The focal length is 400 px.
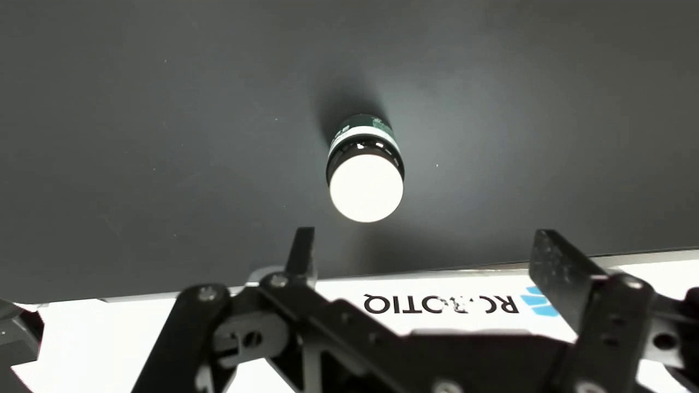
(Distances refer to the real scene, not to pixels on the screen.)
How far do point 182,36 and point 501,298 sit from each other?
0.411 meters

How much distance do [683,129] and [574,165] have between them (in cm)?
10.6

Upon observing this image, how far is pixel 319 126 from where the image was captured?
394 mm

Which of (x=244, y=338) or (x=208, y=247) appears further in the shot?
(x=208, y=247)

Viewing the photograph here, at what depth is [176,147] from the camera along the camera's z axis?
0.404m

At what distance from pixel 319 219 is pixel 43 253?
319 mm

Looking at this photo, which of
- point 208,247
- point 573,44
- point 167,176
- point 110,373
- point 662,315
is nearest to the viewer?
point 662,315

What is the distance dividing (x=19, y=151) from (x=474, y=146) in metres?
0.459

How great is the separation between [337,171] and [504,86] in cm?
19.7

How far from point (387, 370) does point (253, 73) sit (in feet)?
1.142

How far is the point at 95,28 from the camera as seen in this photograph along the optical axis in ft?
1.173

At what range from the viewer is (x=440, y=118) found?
0.389 meters

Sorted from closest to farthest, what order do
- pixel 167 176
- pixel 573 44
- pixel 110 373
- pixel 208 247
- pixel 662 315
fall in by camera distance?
1. pixel 662 315
2. pixel 573 44
3. pixel 167 176
4. pixel 208 247
5. pixel 110 373

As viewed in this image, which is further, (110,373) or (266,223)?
(110,373)

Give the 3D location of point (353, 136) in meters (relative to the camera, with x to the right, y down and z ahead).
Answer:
(0.001, -0.049, 0.316)

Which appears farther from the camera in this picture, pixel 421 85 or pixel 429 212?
pixel 429 212

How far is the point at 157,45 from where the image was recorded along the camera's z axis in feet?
1.192

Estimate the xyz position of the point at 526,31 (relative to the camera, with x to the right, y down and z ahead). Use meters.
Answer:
(0.156, -0.149, 0.357)

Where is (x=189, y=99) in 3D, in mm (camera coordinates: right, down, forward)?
(-155, -95, 383)

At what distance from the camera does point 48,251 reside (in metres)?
0.457

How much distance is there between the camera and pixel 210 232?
44.5cm

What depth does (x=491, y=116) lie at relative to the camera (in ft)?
1.273

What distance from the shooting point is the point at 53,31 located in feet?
1.178
